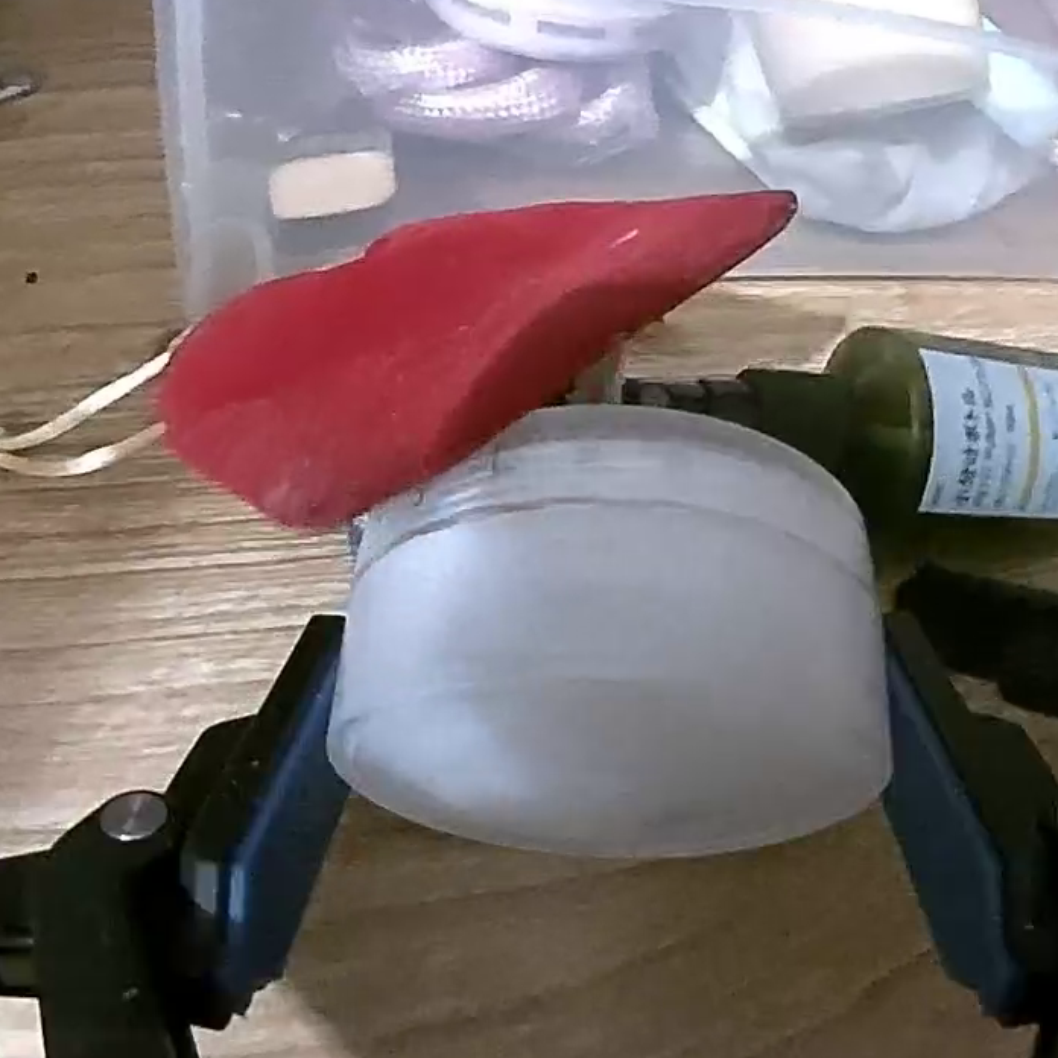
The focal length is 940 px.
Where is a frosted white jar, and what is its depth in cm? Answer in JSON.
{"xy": [617, 636], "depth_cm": 8.0}
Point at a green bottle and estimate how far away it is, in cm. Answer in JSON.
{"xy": [921, 423], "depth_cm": 14.8}
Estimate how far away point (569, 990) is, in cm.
11.5
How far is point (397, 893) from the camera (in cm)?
11.8
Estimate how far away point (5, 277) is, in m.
0.165
